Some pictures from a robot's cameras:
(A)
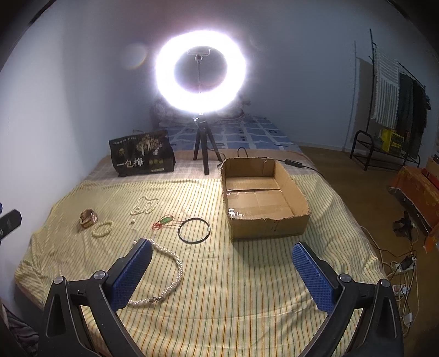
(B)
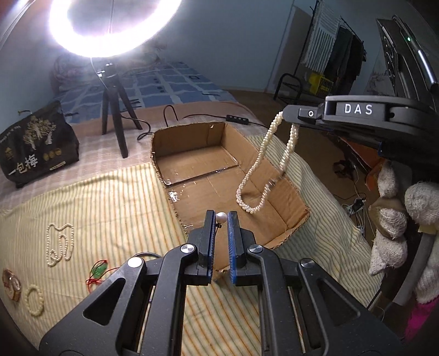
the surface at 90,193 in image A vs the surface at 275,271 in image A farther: the surface at 90,193 in image A
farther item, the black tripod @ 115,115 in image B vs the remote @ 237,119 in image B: the remote
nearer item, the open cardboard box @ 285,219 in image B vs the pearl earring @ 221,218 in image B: the pearl earring
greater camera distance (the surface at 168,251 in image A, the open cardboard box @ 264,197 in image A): the open cardboard box @ 264,197 in image A
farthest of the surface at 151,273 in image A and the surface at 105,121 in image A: the surface at 105,121 in image A
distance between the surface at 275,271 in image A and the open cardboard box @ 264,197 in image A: 21.4 centimetres
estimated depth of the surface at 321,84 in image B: 163.8 centimetres
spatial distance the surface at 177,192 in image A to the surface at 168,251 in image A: 20.3 centimetres
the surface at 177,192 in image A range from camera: 47.3 centimetres
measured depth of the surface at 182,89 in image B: 69.5 centimetres
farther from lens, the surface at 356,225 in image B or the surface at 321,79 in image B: the surface at 321,79 in image B
